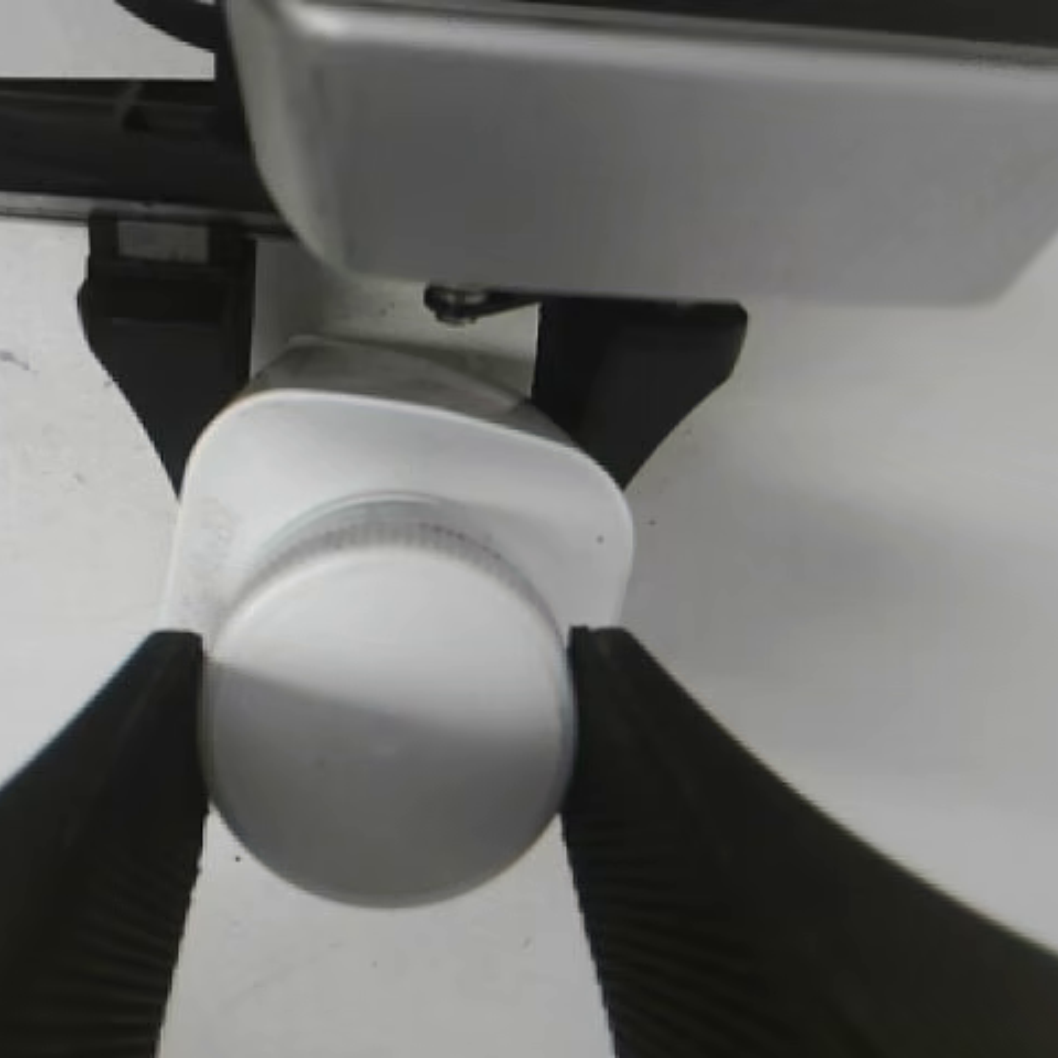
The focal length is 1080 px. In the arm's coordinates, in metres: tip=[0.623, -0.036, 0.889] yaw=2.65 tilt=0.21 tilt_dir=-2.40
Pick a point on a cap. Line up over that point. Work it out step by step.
Cap: pixel (389, 739)
Where the gripper would land: (389, 715)
Gap right in the picture ≈ -0.001 m
Gap up in the picture ≈ 0.004 m
Picture right, in the arm's axes = (cos(yaw), sin(yaw)) = (cos(2.65), sin(2.65)) = (-0.882, 0.472)
Picture up, in the arm's axes = (-sin(yaw), cos(yaw)) = (-0.472, -0.882)
Move = gap right · picture right + gap up · picture up = -0.001 · (-0.882, 0.472) + 0.004 · (-0.472, -0.882) = (-0.001, -0.004) m
Target = tip + move = (0.623, -0.036) + (-0.001, -0.004) = (0.622, -0.040) m
Length of the move = √((-0.001)² + (-0.004)²) = 0.004 m
Lined up already (within 0.02 m)? 0.004 < 0.02, so yes
